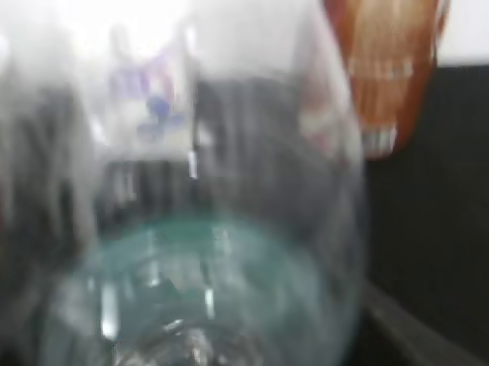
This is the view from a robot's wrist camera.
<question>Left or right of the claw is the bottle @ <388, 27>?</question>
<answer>right</answer>
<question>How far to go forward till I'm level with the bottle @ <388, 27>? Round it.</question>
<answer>about 4 in</answer>
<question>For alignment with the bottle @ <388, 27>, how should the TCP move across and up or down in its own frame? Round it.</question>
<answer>3 in right, 2 in up</answer>
